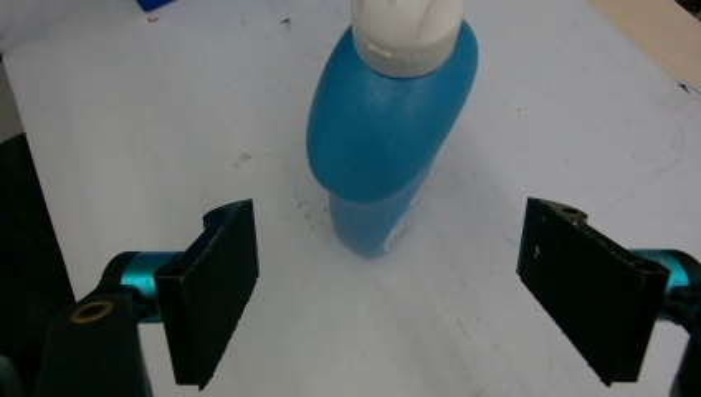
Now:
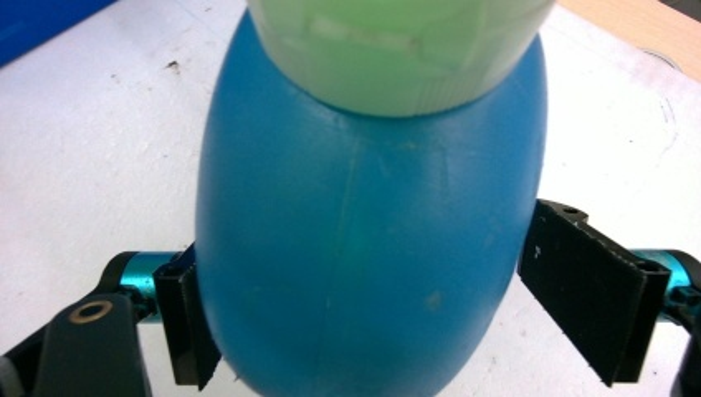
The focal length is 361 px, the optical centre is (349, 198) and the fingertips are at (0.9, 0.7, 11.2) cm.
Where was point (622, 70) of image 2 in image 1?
[651, 97]
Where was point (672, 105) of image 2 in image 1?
[684, 135]
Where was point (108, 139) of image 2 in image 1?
[231, 68]
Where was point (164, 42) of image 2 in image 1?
[283, 2]
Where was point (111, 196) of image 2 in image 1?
[228, 109]
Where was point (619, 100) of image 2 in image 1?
[637, 121]
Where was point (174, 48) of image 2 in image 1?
[289, 8]
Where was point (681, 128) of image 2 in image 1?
[684, 156]
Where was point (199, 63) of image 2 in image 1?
[305, 24]
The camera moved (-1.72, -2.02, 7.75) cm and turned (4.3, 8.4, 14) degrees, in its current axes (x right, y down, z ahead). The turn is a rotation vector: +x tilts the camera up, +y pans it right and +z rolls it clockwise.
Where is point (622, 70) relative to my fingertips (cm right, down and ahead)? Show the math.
In image 1: (651, 97)
Lens distortion: small
Corrected for the turn = (651, 97) rotated by (-4.3, -8.4, -14) degrees = (540, 78)
Shift in x = 540 - 622 = -82 px
Pixels from centre = 540 - 349 = 191 px
Depth = (focal length × move right - pixels from centre × move ahead) / shift = (361 × (-1.72) - 191 × 7.75) / (-82) = (-620.92 - 1480.25) / (-82) = -2101.17 / (-82) = 25.6 cm
Right of the camera ≈ 19.6 cm
Down from the camera ≈ -9.2 cm
Offset = (right, down, depth) - fingertips = (19.6, -9.2, 25.6) - (0.9, 0.7, 11.2) = (18.7, -9.9, 14.4) cm
Between the fingers? no
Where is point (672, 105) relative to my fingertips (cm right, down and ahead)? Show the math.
In image 1: (684, 135)
Lens distortion: small
Corrected for the turn = (684, 135) rotated by (-4.3, -8.4, -14) degrees = (575, 104)
Shift in x = 575 - 672 = -97 px
Pixels from centre = 575 - 349 = 226 px
Depth = (focal length × move right - pixels from centre × move ahead) / shift = (361 × (-1.72) - 226 × 7.75) / (-97) = (-620.92 - 1751.5) / (-97) = -2372.42 / (-97) = 24.5 cm
Right of the camera ≈ 22.1 cm
Down from the camera ≈ -6.4 cm
Offset = (right, down, depth) - fingertips = (22.1, -6.4, 24.5) - (0.9, 0.7, 11.2) = (21.2, -7.1, 13.3) cm
Between the fingers? no
